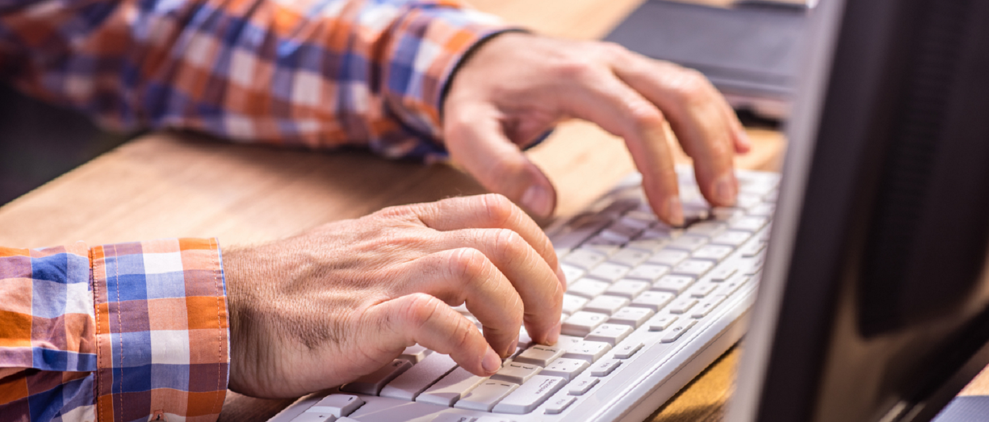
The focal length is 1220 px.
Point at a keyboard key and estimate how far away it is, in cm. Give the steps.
Location: (530, 394)
Edges: (494, 411), (563, 378)
Apparent span = √((563 − 494)² + (411 − 378)²) = 76 px
Actual span ≈ 3.1 cm
Distance from the camera = focal length × actual span ÷ apparent span = 1220 × 3.1 ÷ 76 = 49.8 cm
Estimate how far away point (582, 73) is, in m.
0.676
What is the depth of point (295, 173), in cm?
71.7
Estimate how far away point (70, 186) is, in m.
0.683
